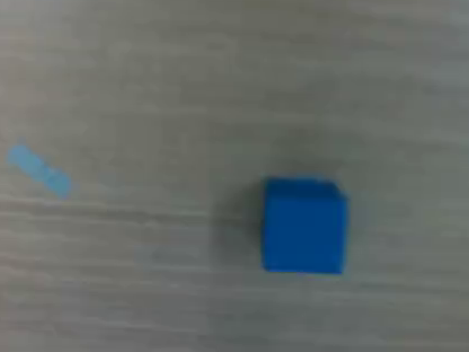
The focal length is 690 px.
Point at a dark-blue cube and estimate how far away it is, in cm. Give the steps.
Position in the image: (306, 211)
Endpoints: (264, 224), (346, 227)
Apparent size = sqrt((346 - 264)**2 + (227 - 224)**2) = 82 px
Real size ~ 2.6 cm
Depth = focal length * real size / apparent size = 690 * 2.6 / 82 = 21.9 cm
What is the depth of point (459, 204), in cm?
24.4
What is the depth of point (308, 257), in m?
0.219
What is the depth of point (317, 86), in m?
0.235
